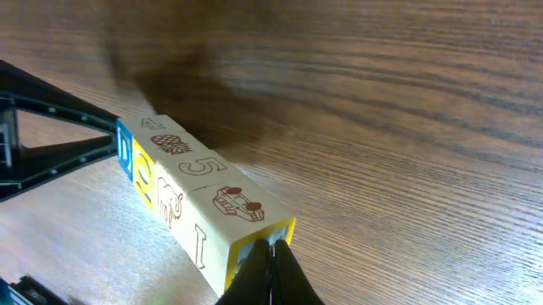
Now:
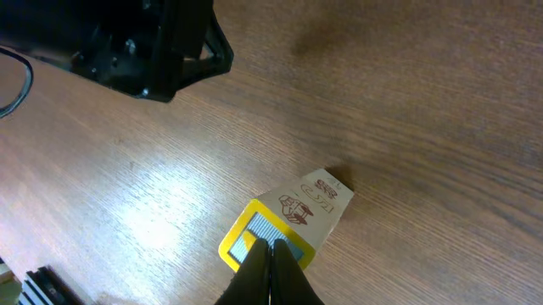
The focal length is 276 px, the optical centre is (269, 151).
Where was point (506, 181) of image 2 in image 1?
[325, 67]
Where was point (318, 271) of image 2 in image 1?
hidden
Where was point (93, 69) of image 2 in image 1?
moved
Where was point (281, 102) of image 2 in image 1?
[101, 53]
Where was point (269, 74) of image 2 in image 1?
[79, 23]
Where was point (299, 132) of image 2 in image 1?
[128, 82]
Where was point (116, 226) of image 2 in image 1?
[49, 227]
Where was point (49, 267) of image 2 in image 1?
[29, 276]
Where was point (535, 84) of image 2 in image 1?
out of view
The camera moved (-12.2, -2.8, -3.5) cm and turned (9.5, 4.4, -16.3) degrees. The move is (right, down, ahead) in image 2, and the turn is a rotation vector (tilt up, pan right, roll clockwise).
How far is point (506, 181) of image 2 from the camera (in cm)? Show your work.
Match in image 1: (325, 67)
Lens distortion: small
Corrected for the turn = (325, 67) rotated by (-9.5, -4.4, 16.3) degrees = (316, 130)
Disparity in x = 316 - 506 = -190 px
Pixels from centre = 316 - 269 = 47 px
Depth = (focal length × move right - pixels from centre × move ahead) / disparity = (276 × (-12.2) - 47 × (-3.5)) / (-190) = (-3367.2 - (-164.5)) / (-190) = -3202.7 / (-190) = 16.9 cm
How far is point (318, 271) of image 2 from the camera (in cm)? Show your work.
Match in image 1: hidden, so can't triangulate
Depth ≈ 21.7 cm
